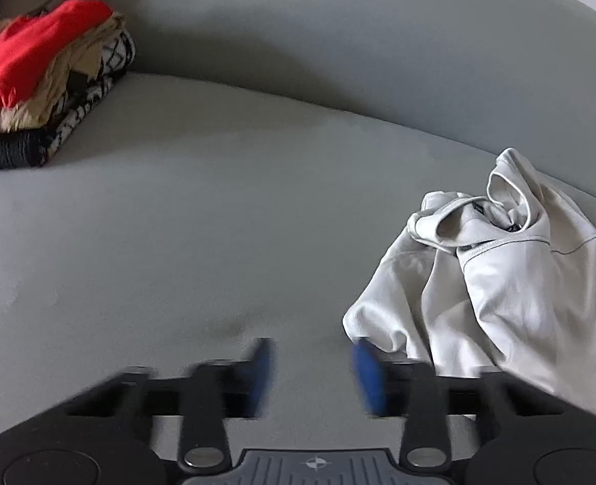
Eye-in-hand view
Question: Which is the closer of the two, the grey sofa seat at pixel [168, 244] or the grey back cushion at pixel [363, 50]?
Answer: The grey sofa seat

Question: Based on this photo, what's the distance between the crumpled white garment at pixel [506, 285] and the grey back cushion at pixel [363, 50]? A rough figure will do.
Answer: 33 centimeters

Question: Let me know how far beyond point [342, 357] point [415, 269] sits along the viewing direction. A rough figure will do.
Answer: 4 centimeters

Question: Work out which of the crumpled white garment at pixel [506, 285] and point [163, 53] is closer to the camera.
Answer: The crumpled white garment at pixel [506, 285]

